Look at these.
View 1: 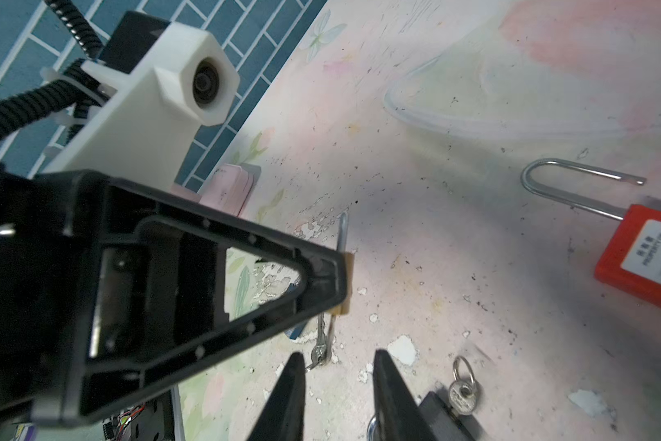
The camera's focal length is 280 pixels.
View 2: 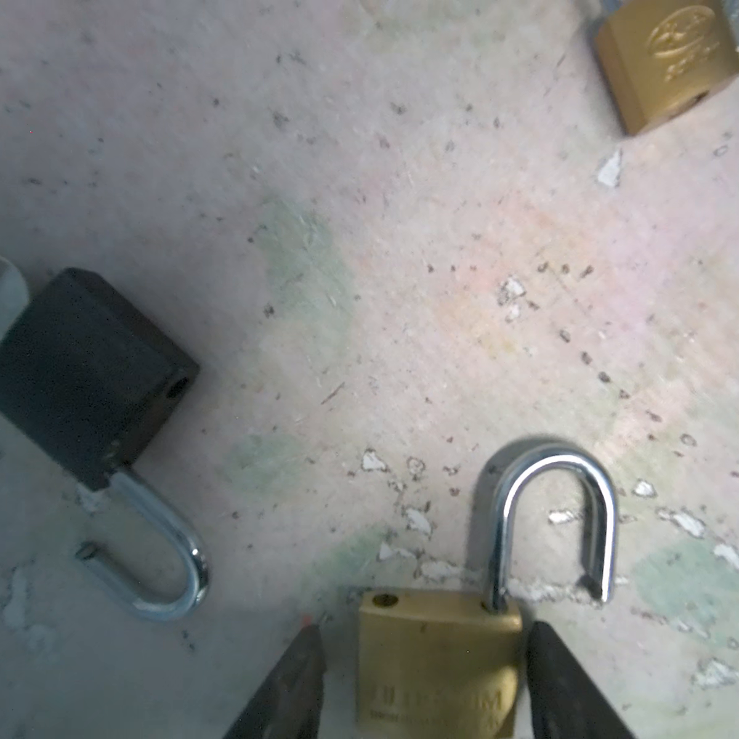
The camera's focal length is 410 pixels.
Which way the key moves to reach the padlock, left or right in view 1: right.
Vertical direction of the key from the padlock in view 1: down
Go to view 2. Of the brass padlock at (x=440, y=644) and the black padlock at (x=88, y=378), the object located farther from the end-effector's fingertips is the black padlock.
